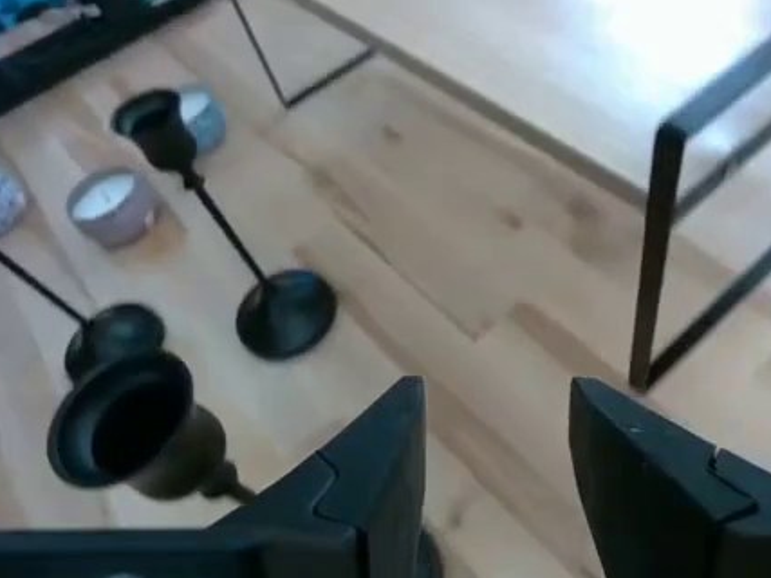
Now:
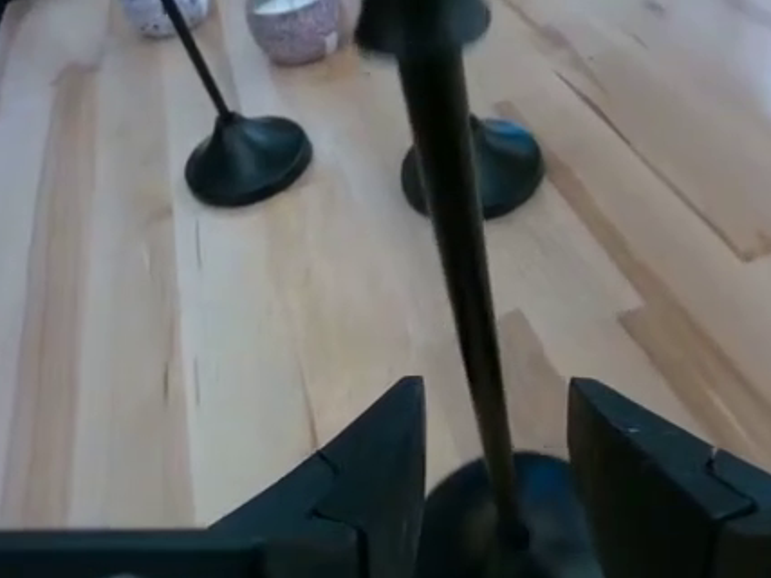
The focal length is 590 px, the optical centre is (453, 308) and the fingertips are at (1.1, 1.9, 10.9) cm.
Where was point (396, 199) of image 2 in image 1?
[238, 352]
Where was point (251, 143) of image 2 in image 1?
[116, 337]
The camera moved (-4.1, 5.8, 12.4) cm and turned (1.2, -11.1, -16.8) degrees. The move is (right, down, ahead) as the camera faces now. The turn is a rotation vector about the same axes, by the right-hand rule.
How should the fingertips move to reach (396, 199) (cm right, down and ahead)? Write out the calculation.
Match in image 1: (238, 352)
Lens distortion: small
Corrected for the turn = (238, 352) rotated by (-1.2, 11.1, 16.8) degrees = (354, 317)
Disparity in y = 317 − 199 = 118 px
Pixels from centre = 317 − 308 = 9 px
Depth = (focal length × move down − pixels from centre × move ahead) / disparity = (590 × 5.8 − 9 × 12.4) / 118 = (3422 − 111.6) / 118 = 3310.4 / 118 = 28.1 cm
Right of the camera = (x − centre x) × depth / focal length = (396 − 453) × 28.1 / 590 = -2.7 cm
Down from the camera = (y − centre y) × depth / focal length = (199 − 308) × 28.1 / 590 = -5.2 cm
From the fingertips = (right, down, depth) − fingertips = (-2.7, -5.2, 28.1) − (1.1, 1.9, 10.9) = (-3.8, -7.1, 17.2) cm
Would the fingertips close on that exact spot? no
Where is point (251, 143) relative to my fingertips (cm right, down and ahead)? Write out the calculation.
Match in image 1: (116, 337)
Lens distortion: small
Corrected for the turn = (116, 337) rotated by (-1.2, 11.1, 16.8) degrees = (256, 272)
Disparity in y = 272 − 143 = 129 px
Pixels from centre = 272 − 308 = -36 px
Depth = (focal length × move down − pixels from centre × move ahead) / disparity = (590 × 5.8 − (-36) × 12.4) / 129 = (3422 − (-446.4)) / 129 = 3868.4 / 129 = 30.0 cm
Right of the camera = (x − centre x) × depth / focal length = (251 − 453) × 30.0 / 590 = -10.3 cm
Down from the camera = (y − centre y) × depth / focal length = (143 − 308) × 30.0 / 590 = -8.4 cm
From the fingertips = (right, down, depth) − fingertips = (-10.3, -8.4, 30.0) − (1.1, 1.9, 10.9) = (-11.4, -10.3, 19.1) cm
Would the fingertips close on that exact spot? no
